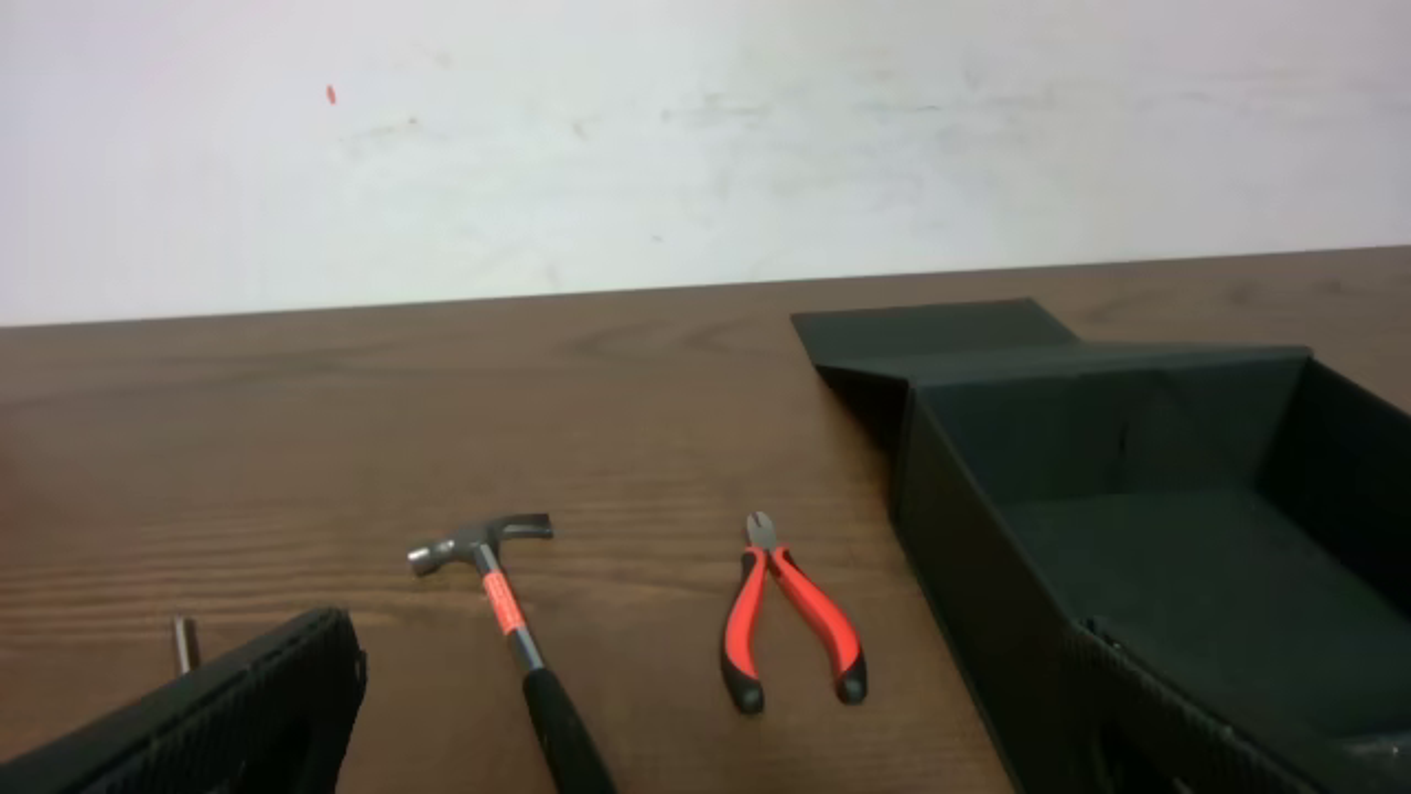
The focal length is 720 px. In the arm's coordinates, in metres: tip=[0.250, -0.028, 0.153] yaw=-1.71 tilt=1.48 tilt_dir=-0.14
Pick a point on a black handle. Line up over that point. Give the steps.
Black handle: pixel (569, 753)
Where the gripper would land: below the image
Offset right in the image ≈ -0.051 m
Offset up in the image ≈ 0.086 m
Image right, in the arm's axes = (cos(yaw), sin(yaw)) = (cos(-1.71), sin(-1.71)) = (-0.139, -0.990)
Image up, in the arm's axes = (-sin(yaw), cos(yaw)) = (0.990, -0.139)
Move = offset right × image right + offset up × image up = -0.051 × (-0.139, -0.990) + 0.086 × (0.990, -0.139) = (0.092, 0.039) m
Goal = tip + move = (0.250, -0.028) + (0.092, 0.039) = (0.342, 0.011) m
Length of the move = √(0.092² + 0.039²) = 0.100 m
Lined up to begin with (within 0.02 m)? 0.100 ≥ 0.02, so no
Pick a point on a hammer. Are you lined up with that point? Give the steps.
Hammer: pixel (472, 543)
Where the gripper would land: below the image
Offset right in the image ≈ -0.117 m
Offset up in the image ≈ 0.193 m
Image right, in the arm's axes = (cos(yaw), sin(yaw)) = (cos(-1.71), sin(-1.71)) = (-0.139, -0.990)
Image up, in the arm's axes = (-sin(yaw), cos(yaw)) = (0.990, -0.139)
Move = offset right × image right + offset up × image up = -0.117 × (-0.139, -0.990) + 0.193 × (0.990, -0.139) = (0.207, 0.089) m
Goal = tip + move = (0.250, -0.028) + (0.207, 0.089) = (0.457, 0.061) m
Length of the move = √(0.207² + 0.089²) = 0.225 m
Lined up (within 0.02 m)? 0.225 ≥ 0.02, so no
